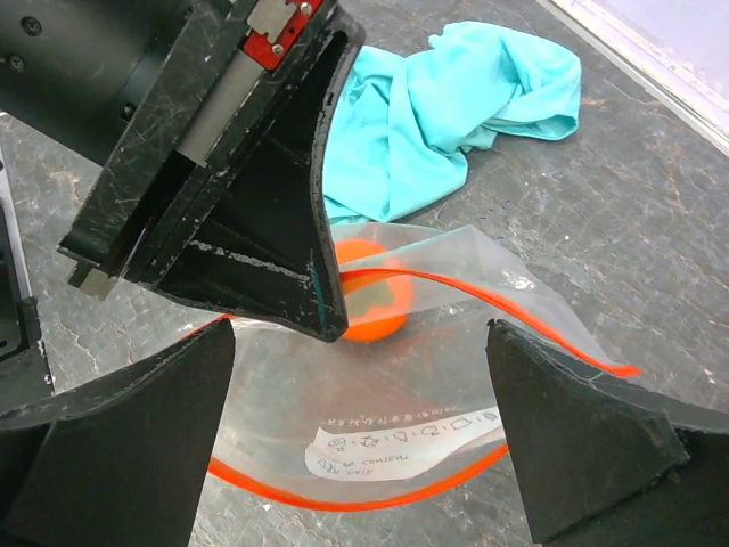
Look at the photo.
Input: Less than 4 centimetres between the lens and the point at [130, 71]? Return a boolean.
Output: false
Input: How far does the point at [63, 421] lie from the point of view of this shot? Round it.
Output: 7 centimetres
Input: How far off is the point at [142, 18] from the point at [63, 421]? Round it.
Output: 9 centimetres
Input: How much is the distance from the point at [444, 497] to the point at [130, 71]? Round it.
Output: 33 centimetres
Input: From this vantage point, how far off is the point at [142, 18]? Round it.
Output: 10 centimetres
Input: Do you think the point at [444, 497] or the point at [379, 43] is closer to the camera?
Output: the point at [444, 497]
